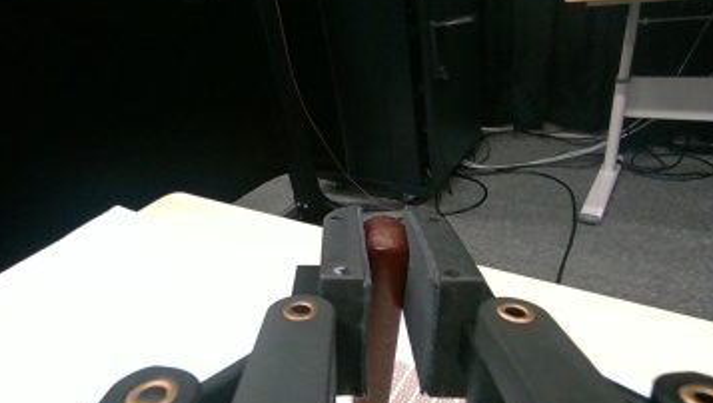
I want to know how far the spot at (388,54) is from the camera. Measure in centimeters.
~142cm
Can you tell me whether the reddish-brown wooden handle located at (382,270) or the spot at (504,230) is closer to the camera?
the reddish-brown wooden handle located at (382,270)
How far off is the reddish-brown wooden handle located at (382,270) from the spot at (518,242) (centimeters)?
~153cm
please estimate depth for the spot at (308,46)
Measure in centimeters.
~148cm
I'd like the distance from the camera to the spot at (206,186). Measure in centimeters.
~142cm
